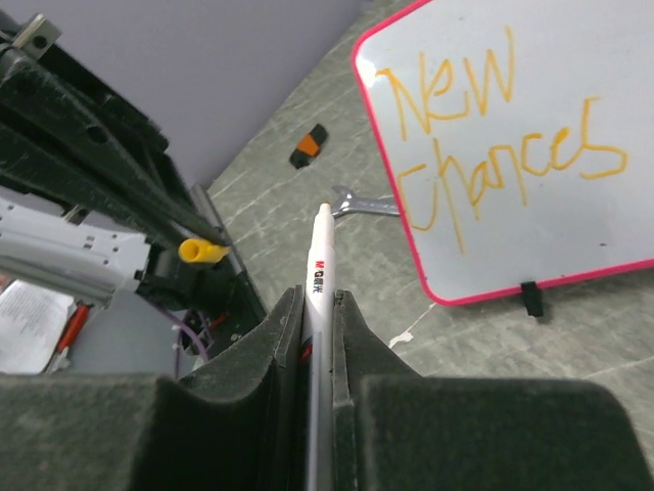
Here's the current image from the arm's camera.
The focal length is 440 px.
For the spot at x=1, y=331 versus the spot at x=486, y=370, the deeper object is the spot at x=1, y=331.
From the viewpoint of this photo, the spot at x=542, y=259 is 15 inches away.
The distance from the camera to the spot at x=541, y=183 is 15 inches.
